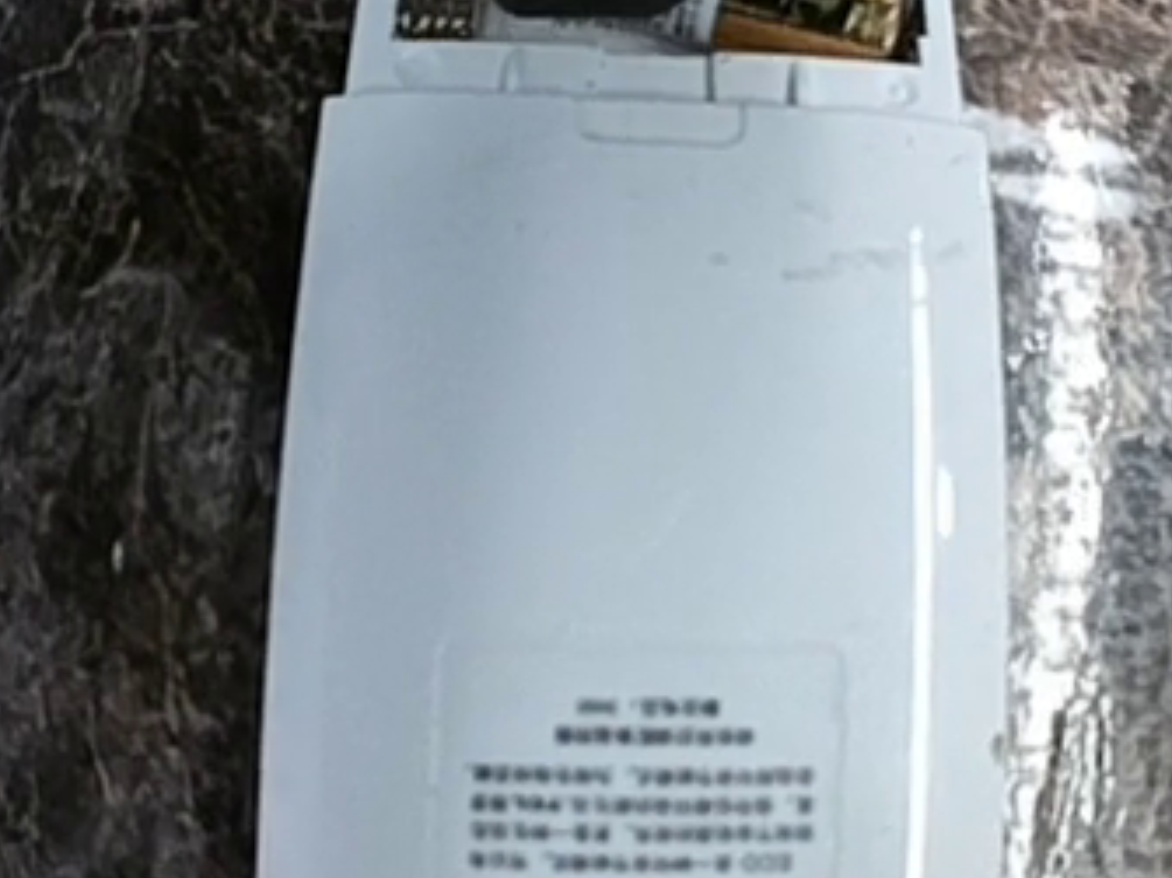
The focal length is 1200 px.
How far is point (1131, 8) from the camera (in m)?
0.112
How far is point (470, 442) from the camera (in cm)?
8.6
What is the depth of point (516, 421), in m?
0.087
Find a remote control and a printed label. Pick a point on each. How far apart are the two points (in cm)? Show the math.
Remote control: at (627, 578), depth ≈ 8.5 cm
Printed label: at (634, 834), depth ≈ 8.2 cm
Gap in the image plane ≈ 1.8 cm
Depth gap = 8.5 − 8.2 = 0.3 cm
Straight-line distance = √(gap in the image plane² + depth gap²) = √(1.8² + 0.3²) = 1.8 cm
